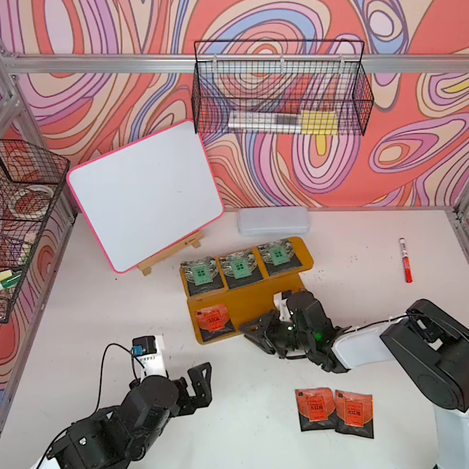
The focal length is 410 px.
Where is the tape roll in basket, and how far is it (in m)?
(25, 203), 0.890 m
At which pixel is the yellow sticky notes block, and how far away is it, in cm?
(312, 122), 83.5 cm
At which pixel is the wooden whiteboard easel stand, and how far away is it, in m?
(145, 267), 1.048 m
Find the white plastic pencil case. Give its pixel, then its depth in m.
(253, 221), 1.195 m
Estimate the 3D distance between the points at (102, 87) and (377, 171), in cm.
75.3
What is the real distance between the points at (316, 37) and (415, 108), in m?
0.32
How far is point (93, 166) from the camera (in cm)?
90.4
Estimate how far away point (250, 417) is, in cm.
85.3
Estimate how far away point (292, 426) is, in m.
0.84
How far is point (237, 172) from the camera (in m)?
1.17
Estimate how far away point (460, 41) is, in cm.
90.7
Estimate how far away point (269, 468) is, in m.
0.80
